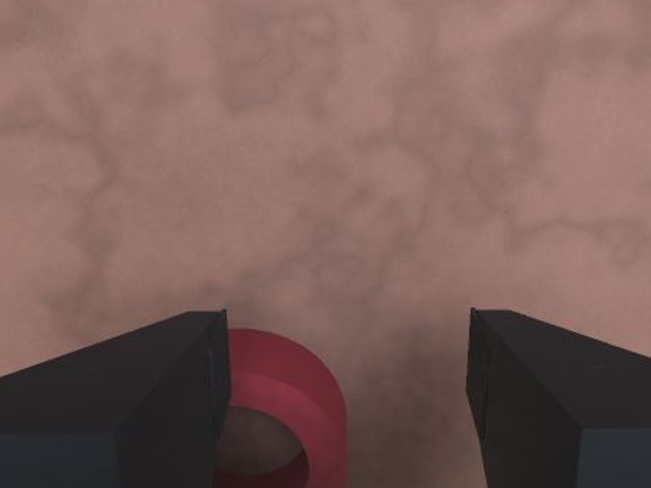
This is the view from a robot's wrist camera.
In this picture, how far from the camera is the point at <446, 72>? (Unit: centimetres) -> roughly 15 centimetres
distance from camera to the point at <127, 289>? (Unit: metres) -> roughly 0.17 metres
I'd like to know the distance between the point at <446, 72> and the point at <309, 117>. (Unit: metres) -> roughly 0.03 metres
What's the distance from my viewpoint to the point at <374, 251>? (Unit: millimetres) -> roughly 165 millimetres
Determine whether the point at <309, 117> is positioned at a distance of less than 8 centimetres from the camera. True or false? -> false
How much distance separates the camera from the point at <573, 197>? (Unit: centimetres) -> roughly 16 centimetres
